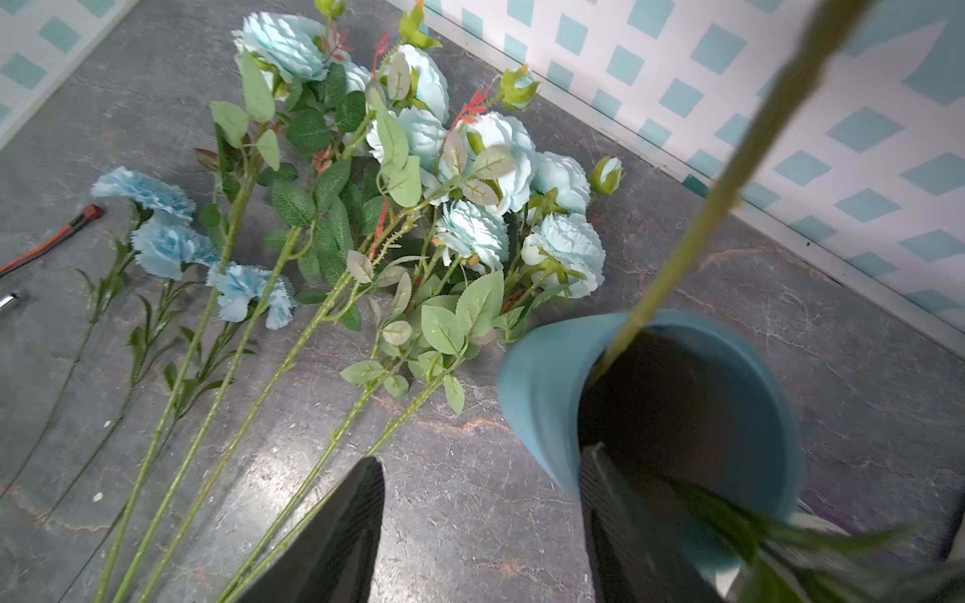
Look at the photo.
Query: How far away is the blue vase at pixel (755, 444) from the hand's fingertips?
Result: Around 96 mm to the blue vase at pixel (755, 444).
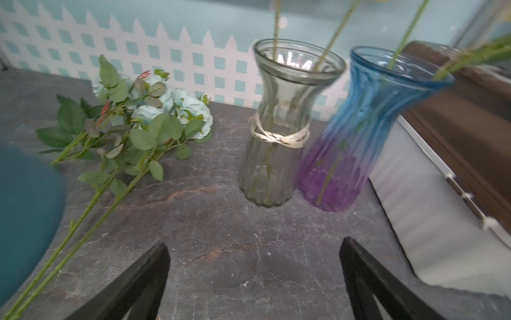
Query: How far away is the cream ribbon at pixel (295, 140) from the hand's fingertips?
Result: Around 156 mm to the cream ribbon at pixel (295, 140).
